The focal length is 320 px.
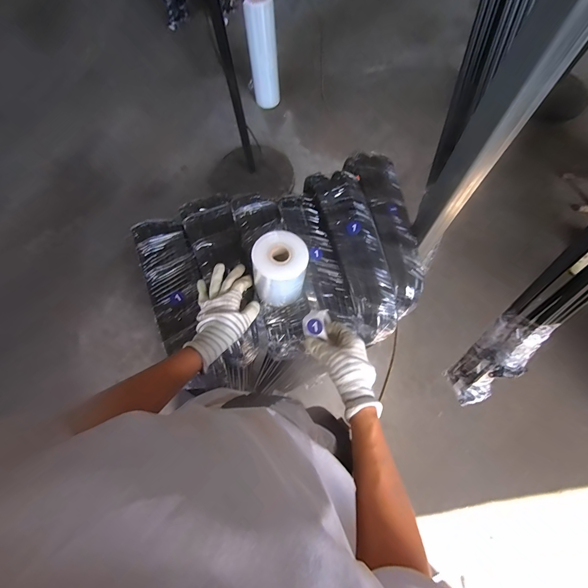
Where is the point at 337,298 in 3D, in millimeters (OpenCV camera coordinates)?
(73, 7, 543)

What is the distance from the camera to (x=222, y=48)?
1026 millimetres

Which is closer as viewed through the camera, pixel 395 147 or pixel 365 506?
pixel 365 506

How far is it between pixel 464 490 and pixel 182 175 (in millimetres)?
1910

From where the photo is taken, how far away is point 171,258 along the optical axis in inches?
22.78

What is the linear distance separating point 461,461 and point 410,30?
8.124 ft

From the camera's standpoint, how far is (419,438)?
4.014ft

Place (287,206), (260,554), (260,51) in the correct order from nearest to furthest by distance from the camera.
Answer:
(260,554)
(287,206)
(260,51)

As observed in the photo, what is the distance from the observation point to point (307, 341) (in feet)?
1.484

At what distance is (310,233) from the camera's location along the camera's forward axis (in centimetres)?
59.6

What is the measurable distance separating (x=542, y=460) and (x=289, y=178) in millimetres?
1515

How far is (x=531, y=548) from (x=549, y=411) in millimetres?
477

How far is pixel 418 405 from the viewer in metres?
1.274

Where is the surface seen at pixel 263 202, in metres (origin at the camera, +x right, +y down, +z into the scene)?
(-0.060, -0.180, 0.630)

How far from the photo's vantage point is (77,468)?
0.198 meters

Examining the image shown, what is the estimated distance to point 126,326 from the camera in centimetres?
147.0

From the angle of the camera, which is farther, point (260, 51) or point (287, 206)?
point (260, 51)

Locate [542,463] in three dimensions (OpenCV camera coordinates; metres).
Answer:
(0.916, 0.626, 1.173)

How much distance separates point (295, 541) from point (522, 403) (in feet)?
4.468

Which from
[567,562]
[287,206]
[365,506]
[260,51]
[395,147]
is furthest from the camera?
[395,147]

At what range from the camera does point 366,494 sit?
34.8 cm

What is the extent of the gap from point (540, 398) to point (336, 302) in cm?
114.0

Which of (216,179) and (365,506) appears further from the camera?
(216,179)
